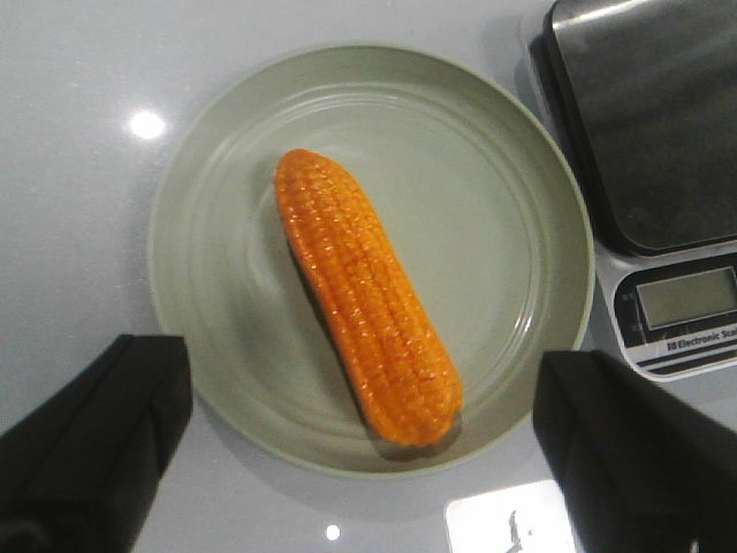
**Question:** Which of the spot at column 164, row 510 and the spot at column 115, row 525 is the camera farther from? Tell me briefly.
**Answer:** That would be the spot at column 164, row 510.

**Question:** Tell me how far into the scene the spot at column 17, row 247 sits, measured from the camera. Report lengths in m. Tell me briefly.
**Answer:** 0.249 m.

**Question:** In this picture, how far from the camera is the spot at column 286, row 28 in m? Tell me briefly.
**Answer:** 0.300 m from the camera.

